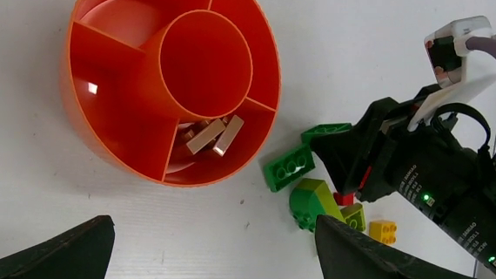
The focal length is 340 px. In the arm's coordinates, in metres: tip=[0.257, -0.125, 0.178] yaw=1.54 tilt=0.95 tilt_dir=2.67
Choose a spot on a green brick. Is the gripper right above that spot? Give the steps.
Green brick: pixel (293, 165)
Where the gripper would land: (119, 193)
Error right in the image ≈ 0.191 m
Error up in the image ≈ 0.022 m
Image right, in the arm's axes = (cos(yaw), sin(yaw)) = (cos(1.54), sin(1.54)) = (0.031, 1.000)
Image up, in the arm's axes = (-sin(yaw), cos(yaw)) = (-1.000, 0.031)
Move = error right × image right + error up × image up = 0.191 × (0.031, 1.000) + 0.022 × (-1.000, 0.031) = (-0.016, 0.192) m
Target = tip + move = (0.257, -0.125) + (-0.016, 0.192) = (0.241, 0.067) m
Length of the move = √((-0.016)² + 0.192²) = 0.193 m
Lined up (within 0.02 m)? 0.193 ≥ 0.02, so no
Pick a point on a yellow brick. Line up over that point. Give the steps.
Yellow brick: pixel (382, 228)
Where the gripper would land: (119, 193)
Error right in the image ≈ 0.348 m
Error up in the image ≈ -0.067 m
Image right, in the arm's axes = (cos(yaw), sin(yaw)) = (cos(1.54), sin(1.54)) = (0.031, 1.000)
Image up, in the arm's axes = (-sin(yaw), cos(yaw)) = (-1.000, 0.031)
Move = error right × image right + error up × image up = 0.348 × (0.031, 1.000) + (-0.067) × (-1.000, 0.031) = (0.078, 0.346) m
Target = tip + move = (0.257, -0.125) + (0.078, 0.346) = (0.335, 0.221) m
Length of the move = √(0.078² + 0.346²) = 0.355 m
Lined up before the move (within 0.02 m)? 0.355 ≥ 0.02, so no
